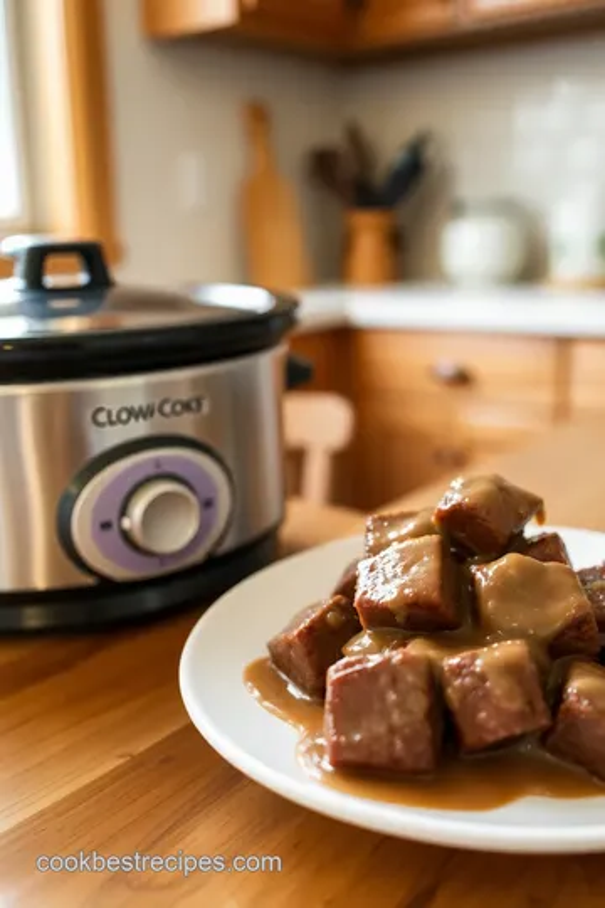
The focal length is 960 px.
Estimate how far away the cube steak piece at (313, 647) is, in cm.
53.6
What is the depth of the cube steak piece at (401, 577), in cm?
49.8
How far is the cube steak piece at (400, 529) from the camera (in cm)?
56.9
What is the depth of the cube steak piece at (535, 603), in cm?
48.7
